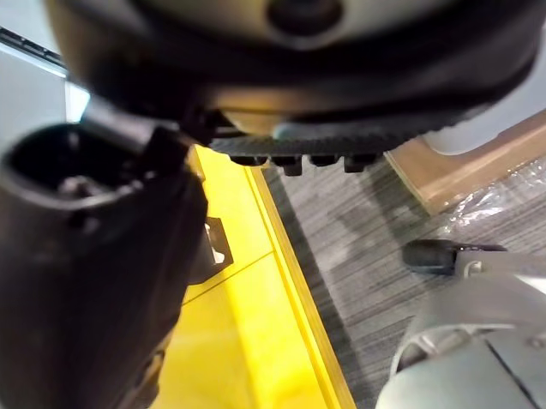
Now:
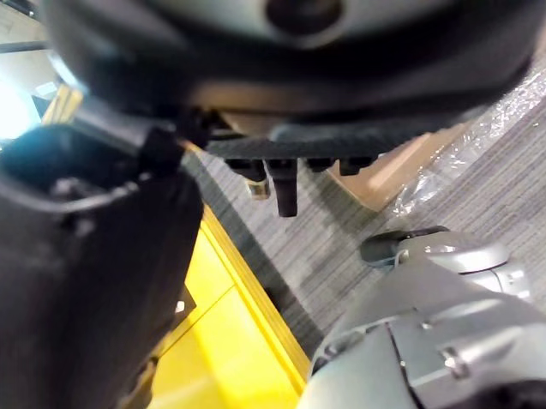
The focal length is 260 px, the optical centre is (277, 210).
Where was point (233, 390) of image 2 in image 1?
[250, 347]
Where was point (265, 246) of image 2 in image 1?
[303, 224]
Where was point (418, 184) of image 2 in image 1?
[486, 196]
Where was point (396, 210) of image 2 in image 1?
[453, 218]
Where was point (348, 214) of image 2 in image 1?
[398, 211]
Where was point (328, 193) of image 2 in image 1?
[381, 185]
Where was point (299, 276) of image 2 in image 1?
[331, 261]
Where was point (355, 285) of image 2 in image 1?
[388, 283]
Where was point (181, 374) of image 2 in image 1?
[204, 320]
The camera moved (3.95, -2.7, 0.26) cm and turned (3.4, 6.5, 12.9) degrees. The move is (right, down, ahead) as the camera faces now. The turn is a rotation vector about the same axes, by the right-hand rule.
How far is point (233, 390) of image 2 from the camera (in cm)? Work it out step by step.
In image 1: (250, 347)
Lens distortion: small
Without the rotation = (250, 347) rotated by (-3.4, -6.5, -12.9) degrees = (253, 375)
Parallax in x = 253 - 233 = 20 px
Pixels from centre = 253 - 277 = -24 px
Depth = (focal length * move right - pixels from centre * move ahead) / parallax = (260 * 3.95 - (-24) * 0.26) / 20 = (1027 - (-6.24)) / 20 = 1033.24 / 20 = 51.7 cm
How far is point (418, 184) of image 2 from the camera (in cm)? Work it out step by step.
In image 1: (486, 196)
Lens distortion: small
Without the rotation = (486, 196) rotated by (-3.4, -6.5, -12.9) degrees = (435, 172)
Parallax in x = 435 - 418 = 17 px
Pixels from centre = 435 - 277 = 158 px
Depth = (focal length * move right - pixels from centre * move ahead) / parallax = (260 * 3.95 - 158 * 0.26) / 17 = (1027 - 41.08) / 17 = 985.92 / 17 = 58.0 cm
